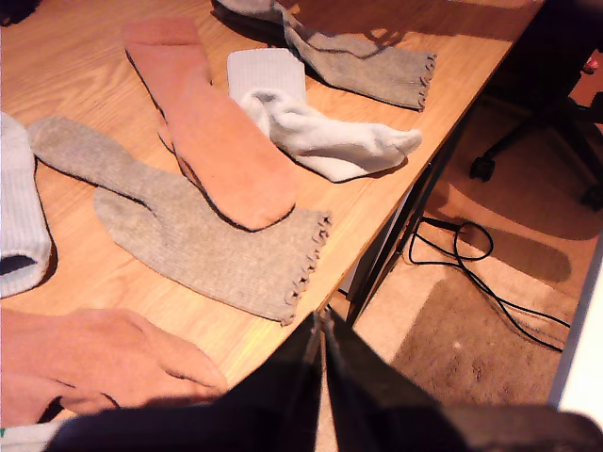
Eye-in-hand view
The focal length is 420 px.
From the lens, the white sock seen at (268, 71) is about 396 mm away.
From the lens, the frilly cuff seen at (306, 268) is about 277 mm away.
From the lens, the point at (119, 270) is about 271 mm away.
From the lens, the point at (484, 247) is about 1254 mm away.
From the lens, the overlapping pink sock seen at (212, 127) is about 313 mm away.
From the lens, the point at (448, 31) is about 479 mm away.
